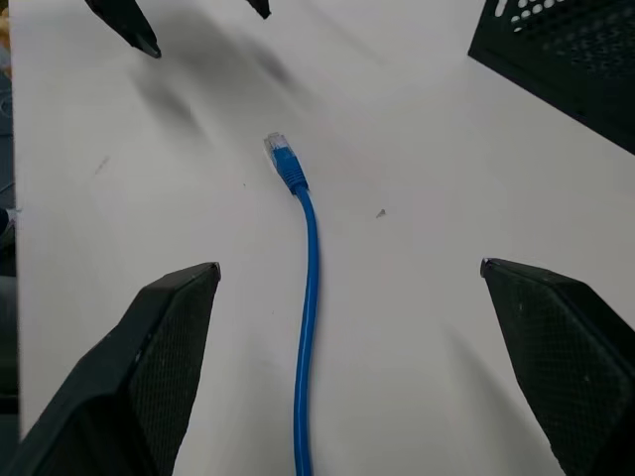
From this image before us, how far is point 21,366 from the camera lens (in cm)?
15.1

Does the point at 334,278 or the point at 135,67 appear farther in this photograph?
the point at 135,67

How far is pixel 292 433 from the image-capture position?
0.440 feet

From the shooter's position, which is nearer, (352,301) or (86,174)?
(352,301)

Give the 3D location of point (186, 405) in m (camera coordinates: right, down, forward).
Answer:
(-0.025, 0.033, 0.077)

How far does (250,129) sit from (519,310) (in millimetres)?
188

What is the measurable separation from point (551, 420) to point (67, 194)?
0.222 metres

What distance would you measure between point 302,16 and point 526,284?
0.988ft

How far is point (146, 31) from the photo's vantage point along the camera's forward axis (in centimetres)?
20.0

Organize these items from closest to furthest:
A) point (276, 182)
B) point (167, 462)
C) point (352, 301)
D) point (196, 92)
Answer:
point (167, 462), point (352, 301), point (276, 182), point (196, 92)

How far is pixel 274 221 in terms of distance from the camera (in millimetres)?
192

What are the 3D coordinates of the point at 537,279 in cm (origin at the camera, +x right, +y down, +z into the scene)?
(4.6, 0.8, 7.9)

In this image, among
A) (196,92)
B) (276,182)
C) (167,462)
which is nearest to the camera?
(167,462)

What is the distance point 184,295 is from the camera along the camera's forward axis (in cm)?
7.7

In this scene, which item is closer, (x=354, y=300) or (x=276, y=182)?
(x=354, y=300)

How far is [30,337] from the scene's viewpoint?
158 mm

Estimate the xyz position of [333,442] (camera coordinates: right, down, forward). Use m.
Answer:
(0.007, 0.070, 0.133)

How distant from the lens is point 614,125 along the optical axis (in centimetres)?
22.8

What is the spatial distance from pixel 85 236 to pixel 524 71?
28.1 centimetres

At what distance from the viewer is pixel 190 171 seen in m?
0.212

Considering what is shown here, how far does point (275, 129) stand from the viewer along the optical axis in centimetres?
23.3

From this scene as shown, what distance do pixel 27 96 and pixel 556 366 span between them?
0.306 meters
